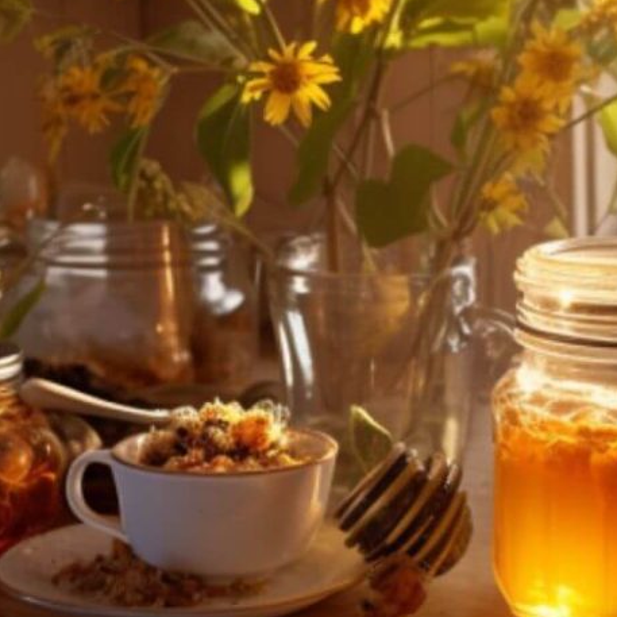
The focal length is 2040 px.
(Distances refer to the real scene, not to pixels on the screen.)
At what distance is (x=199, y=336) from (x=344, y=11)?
405 millimetres

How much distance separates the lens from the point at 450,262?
1.30 metres

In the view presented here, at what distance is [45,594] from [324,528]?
201mm

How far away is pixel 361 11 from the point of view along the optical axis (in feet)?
3.83

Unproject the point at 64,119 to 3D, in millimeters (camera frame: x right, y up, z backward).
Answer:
(-146, 113, -1235)

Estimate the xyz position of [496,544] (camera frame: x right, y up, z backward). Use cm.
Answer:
(10, -12, -106)

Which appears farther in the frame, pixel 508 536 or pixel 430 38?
pixel 430 38

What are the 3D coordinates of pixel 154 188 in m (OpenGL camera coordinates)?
(-0.10, 0.08, -1.36)

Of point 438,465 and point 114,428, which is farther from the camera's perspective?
point 114,428

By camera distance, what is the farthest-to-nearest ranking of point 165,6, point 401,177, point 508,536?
point 165,6
point 401,177
point 508,536

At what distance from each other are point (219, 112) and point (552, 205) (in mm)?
449

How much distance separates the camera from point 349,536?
1.06 m

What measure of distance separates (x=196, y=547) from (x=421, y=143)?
0.71 m

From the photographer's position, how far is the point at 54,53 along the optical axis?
4.20ft

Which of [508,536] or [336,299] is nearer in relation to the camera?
[508,536]

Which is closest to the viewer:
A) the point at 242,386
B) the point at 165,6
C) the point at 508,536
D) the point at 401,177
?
the point at 508,536

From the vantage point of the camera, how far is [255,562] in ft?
3.45

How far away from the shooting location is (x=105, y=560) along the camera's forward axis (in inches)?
43.0

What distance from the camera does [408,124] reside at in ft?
5.55

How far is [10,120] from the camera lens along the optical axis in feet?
5.77

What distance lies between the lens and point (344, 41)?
1.26m

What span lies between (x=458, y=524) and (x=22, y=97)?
2.65 feet

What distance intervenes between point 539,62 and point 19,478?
382 millimetres
